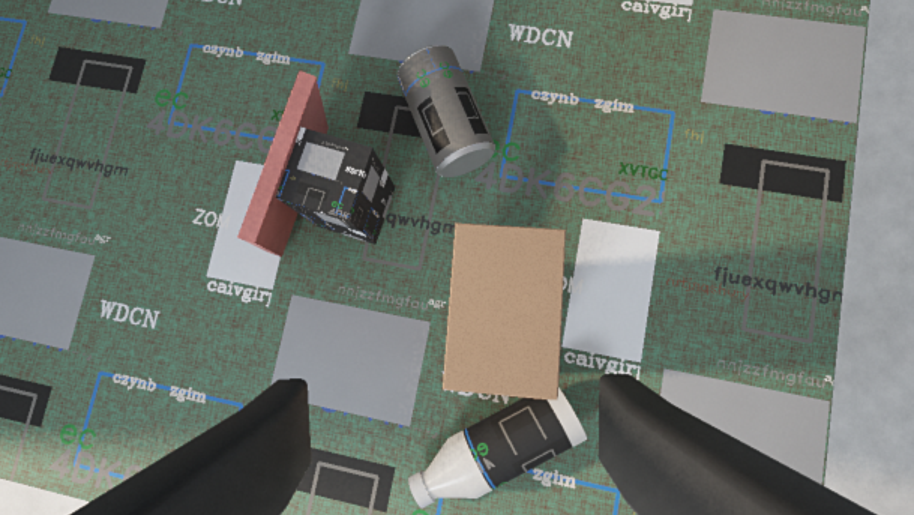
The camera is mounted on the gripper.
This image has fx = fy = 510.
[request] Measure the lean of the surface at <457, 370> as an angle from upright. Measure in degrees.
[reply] 90
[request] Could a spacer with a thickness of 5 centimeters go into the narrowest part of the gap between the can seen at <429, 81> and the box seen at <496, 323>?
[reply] Yep
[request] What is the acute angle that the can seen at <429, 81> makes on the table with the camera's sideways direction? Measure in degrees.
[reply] 68
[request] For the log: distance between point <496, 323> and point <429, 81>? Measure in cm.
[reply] 30
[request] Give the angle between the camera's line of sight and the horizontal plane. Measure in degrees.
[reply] 80
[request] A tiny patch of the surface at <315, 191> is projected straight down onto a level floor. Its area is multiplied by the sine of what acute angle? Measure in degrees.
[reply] 90
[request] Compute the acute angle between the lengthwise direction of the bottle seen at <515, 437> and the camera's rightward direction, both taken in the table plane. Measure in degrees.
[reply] 28
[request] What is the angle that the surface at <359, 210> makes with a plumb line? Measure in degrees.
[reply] 0
